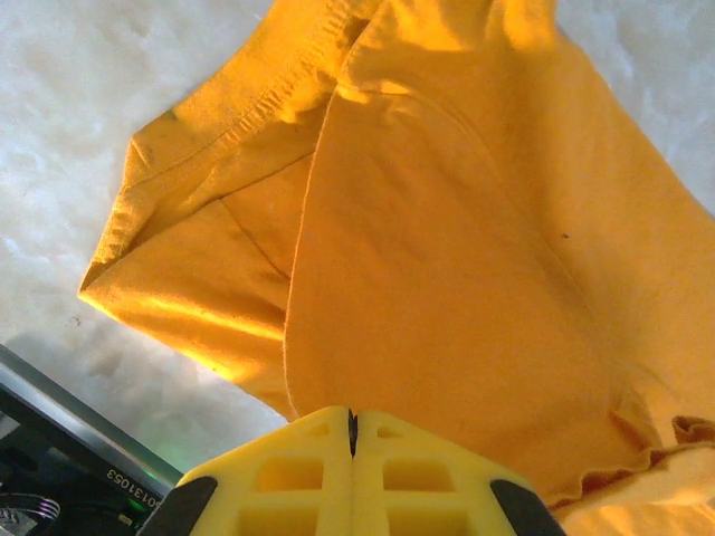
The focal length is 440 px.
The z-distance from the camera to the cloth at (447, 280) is 20.0 centimetres.
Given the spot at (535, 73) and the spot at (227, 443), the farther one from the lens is the spot at (227, 443).
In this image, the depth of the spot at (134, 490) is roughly 21.8 centimetres.
